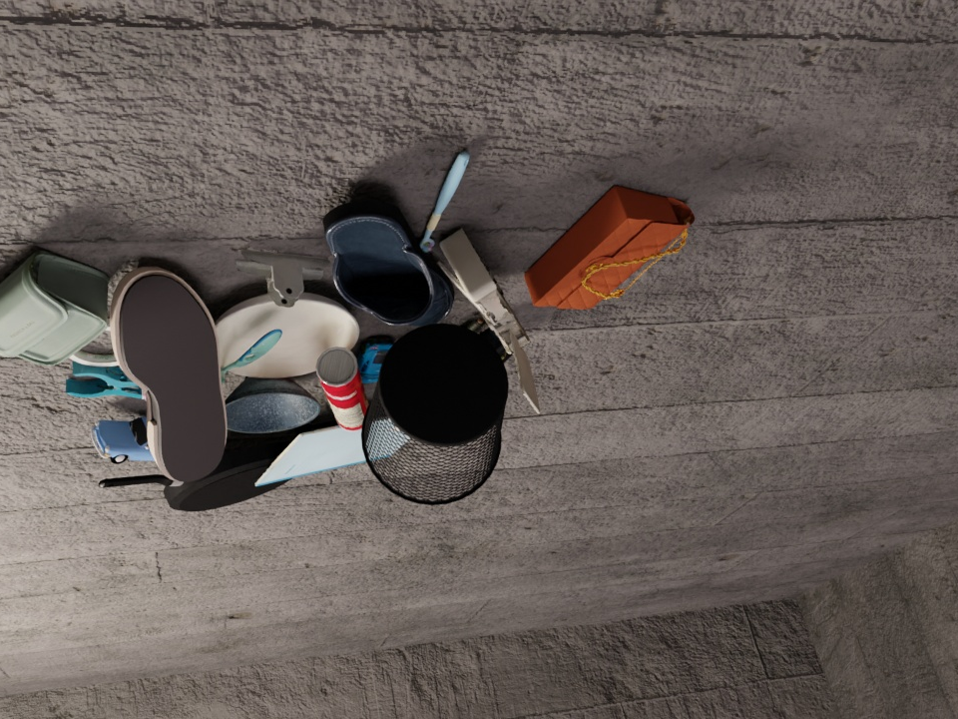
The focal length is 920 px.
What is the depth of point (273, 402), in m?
1.179
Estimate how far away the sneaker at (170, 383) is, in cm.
106.4
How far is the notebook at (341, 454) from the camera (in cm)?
138.7
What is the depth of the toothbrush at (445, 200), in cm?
94.2
